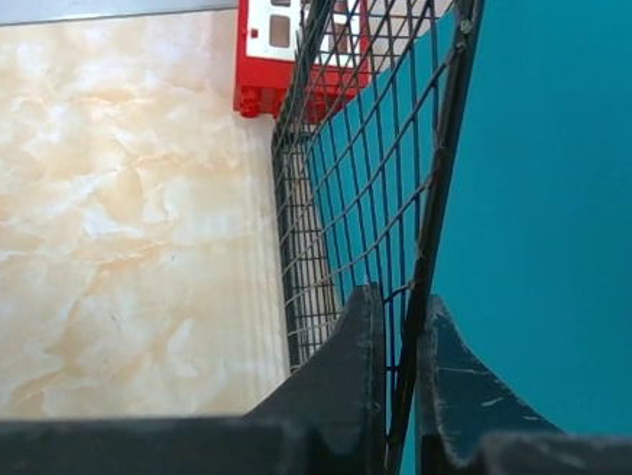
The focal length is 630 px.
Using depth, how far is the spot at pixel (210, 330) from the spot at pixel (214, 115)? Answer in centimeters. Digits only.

10.8

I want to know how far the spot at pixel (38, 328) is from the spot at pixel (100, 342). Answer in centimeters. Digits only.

2.7

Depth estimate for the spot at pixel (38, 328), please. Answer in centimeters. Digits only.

29.3

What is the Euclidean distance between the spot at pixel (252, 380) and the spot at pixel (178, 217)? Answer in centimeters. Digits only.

8.5

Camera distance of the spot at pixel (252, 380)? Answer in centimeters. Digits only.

30.1

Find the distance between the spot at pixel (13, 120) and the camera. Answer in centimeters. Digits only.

31.0

